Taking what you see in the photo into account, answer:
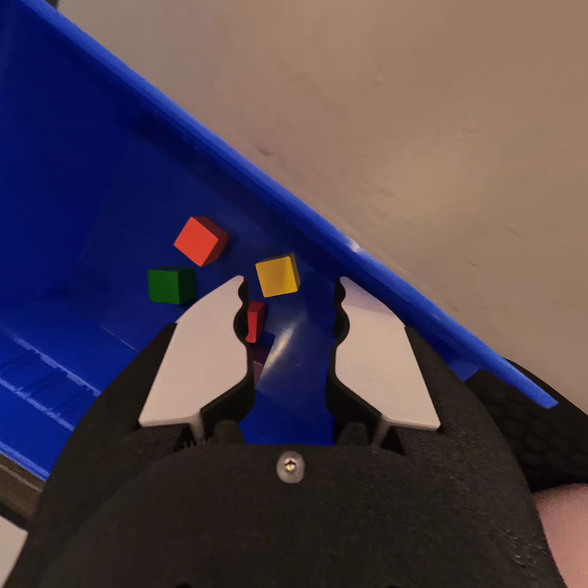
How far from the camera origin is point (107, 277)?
21.9 cm

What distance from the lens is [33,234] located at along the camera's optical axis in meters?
0.171

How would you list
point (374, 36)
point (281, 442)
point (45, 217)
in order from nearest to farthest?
point (374, 36) < point (45, 217) < point (281, 442)

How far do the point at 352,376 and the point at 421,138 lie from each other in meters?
0.168

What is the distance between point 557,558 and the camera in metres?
0.173

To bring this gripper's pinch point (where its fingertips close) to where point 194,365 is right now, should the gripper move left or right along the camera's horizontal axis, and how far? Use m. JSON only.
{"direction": "left", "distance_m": 0.029}

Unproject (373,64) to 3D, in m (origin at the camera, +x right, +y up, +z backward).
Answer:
(0.050, 0.144, -0.155)

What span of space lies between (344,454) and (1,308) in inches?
10.47

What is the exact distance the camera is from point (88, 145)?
165mm

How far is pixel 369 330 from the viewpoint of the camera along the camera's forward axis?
0.298 ft

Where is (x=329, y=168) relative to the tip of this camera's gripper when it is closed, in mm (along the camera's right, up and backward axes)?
(26, 81, -30)

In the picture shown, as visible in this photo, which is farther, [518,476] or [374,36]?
[374,36]

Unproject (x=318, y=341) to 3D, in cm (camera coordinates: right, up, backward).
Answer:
(2.1, -4.0, -20.8)

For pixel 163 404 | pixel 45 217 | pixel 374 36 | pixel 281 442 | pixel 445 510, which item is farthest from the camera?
pixel 281 442

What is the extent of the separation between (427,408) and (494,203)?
169 mm

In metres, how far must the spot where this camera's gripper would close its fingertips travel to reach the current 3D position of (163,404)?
0.094

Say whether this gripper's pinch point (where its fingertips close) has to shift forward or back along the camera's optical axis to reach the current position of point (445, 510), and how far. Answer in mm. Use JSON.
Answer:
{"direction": "back", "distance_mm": 100}

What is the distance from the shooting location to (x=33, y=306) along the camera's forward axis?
0.205 meters

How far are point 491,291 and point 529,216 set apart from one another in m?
0.054

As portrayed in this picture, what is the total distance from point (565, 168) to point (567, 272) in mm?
69

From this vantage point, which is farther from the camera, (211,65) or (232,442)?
(211,65)

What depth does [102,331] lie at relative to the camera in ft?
0.756

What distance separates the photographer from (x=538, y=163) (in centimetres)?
15.7

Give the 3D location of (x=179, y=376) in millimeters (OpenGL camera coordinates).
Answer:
(-33, -24, -72)

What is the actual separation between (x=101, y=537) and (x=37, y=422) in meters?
0.183

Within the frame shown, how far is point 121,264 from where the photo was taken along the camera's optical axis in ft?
0.703

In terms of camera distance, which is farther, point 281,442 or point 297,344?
point 281,442
